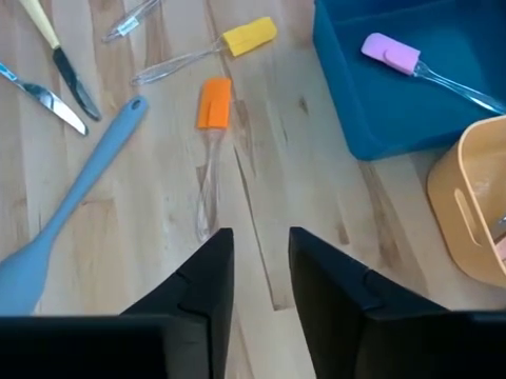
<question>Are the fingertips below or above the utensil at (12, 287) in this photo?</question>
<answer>In the photo, the fingertips are above the utensil at (12, 287).</answer>
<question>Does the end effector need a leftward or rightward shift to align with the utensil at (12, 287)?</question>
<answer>That's left.</answer>
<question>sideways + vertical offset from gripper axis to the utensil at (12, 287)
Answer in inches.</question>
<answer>The gripper should go 8.7 inches left and 5.8 inches down.</answer>
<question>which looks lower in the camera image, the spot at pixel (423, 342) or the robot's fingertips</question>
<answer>In the camera image, the spot at pixel (423, 342) appears lower than the robot's fingertips.</answer>
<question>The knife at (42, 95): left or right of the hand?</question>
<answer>The knife at (42, 95)? left.</answer>
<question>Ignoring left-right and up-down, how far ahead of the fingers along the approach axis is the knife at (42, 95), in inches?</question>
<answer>Roughly 11.5 inches.</answer>
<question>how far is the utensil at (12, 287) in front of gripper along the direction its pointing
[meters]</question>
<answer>I'd say 0.172 meters.</answer>
